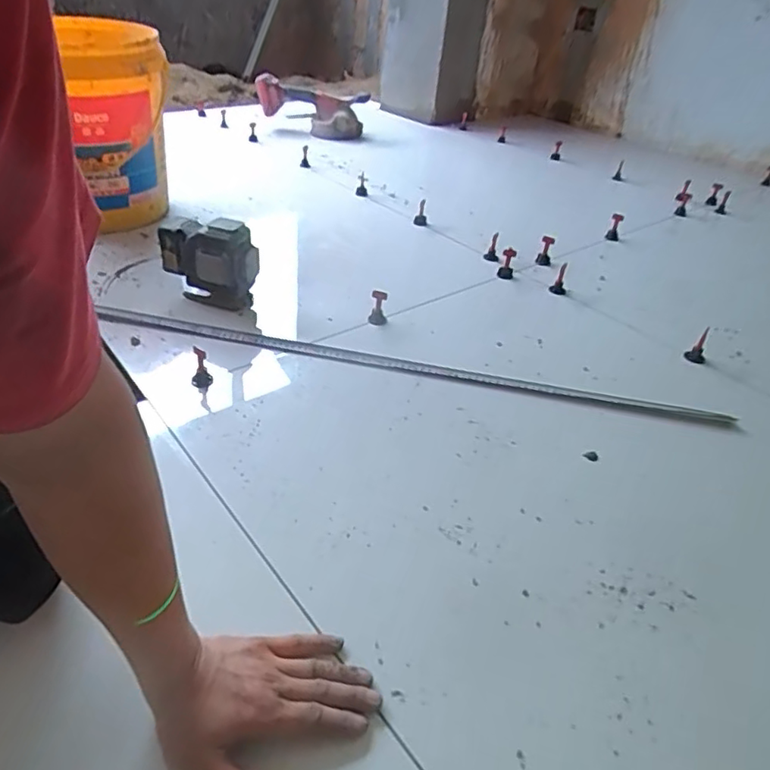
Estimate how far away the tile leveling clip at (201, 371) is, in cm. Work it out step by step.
Opposite edges: (203, 350), (202, 390)
Actual size ~ 5.6 cm
Size in pixels = sqrt((203 - 202)**2 + (390 - 350)**2) = 40 px
Focal length ~ 590 px
Distance from the camera = focal length * actual size / size in pixels = 590 * 5.6 / 40 = 82.6 cm
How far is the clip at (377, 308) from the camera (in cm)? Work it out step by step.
Opposite edges: (377, 289), (377, 326)
Actual size ~ 6.1 cm
Size in pixels = 326 - 289 = 37 px
Distance from the camera = focal length * actual size / size in pixels = 590 * 6.1 / 37 = 97.3 cm
